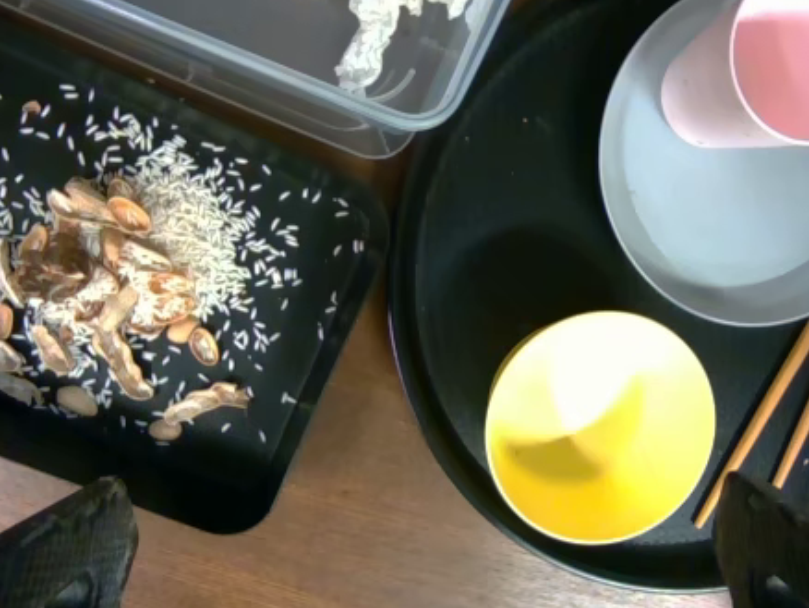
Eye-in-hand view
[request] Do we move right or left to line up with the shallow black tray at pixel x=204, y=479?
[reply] Left.
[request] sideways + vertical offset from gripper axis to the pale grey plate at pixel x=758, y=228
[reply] Right by 190 millimeters / down by 45 millimeters.
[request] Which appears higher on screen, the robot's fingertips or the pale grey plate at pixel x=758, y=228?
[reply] The pale grey plate at pixel x=758, y=228.
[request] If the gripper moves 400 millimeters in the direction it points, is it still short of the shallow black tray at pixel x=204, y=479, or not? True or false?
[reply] False.
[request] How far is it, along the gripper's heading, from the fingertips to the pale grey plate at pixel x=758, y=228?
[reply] ~258 millimeters.
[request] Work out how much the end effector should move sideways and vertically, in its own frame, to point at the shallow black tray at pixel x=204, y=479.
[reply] Left by 123 millimeters / down by 160 millimeters.
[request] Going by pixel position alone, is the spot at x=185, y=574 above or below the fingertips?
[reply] Below.
